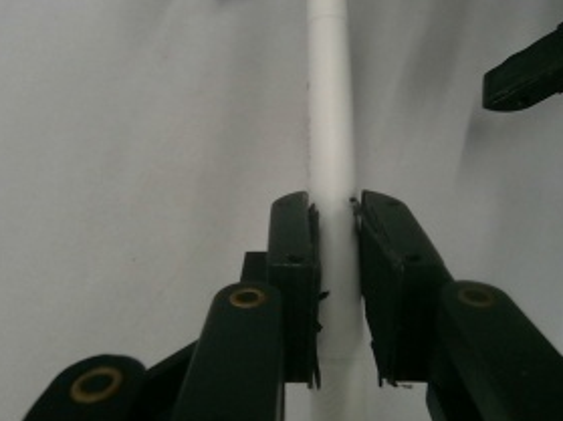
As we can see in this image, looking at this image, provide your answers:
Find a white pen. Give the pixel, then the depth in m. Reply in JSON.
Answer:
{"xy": [329, 83], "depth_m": 0.107}

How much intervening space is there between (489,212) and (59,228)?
6.52 inches

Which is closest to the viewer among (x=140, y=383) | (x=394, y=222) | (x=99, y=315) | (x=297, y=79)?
(x=140, y=383)

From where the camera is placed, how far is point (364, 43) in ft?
0.61

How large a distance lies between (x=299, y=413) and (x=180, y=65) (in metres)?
0.14

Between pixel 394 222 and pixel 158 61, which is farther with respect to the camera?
pixel 158 61

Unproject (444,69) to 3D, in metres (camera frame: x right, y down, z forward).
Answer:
(0.070, -0.060, 0.184)

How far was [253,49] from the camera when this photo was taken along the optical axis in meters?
0.18

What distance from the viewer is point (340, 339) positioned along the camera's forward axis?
91 mm

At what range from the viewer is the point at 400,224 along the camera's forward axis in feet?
0.27

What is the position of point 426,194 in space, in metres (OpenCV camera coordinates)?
(0.057, -0.006, 0.172)

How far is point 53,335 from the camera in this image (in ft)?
0.52

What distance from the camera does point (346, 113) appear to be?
0.10 m

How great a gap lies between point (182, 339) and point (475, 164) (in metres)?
0.13

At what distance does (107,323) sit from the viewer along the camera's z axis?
159 millimetres

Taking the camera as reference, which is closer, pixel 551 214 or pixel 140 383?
pixel 140 383

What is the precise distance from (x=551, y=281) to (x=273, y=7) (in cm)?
16.0

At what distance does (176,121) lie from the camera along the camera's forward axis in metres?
0.18
